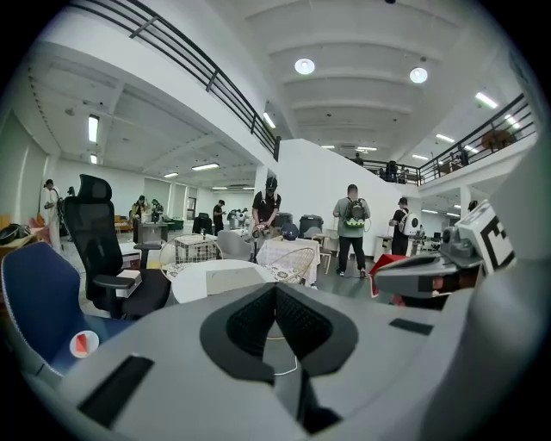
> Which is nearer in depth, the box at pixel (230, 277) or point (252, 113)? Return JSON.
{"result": "box at pixel (230, 277)"}
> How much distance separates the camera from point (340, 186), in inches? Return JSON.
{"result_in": 140.1}
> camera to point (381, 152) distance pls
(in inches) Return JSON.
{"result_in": 245.6}
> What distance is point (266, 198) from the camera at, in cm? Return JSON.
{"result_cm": 198.8}
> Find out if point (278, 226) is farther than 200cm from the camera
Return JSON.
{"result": true}
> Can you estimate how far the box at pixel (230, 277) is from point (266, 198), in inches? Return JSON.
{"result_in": 62.3}
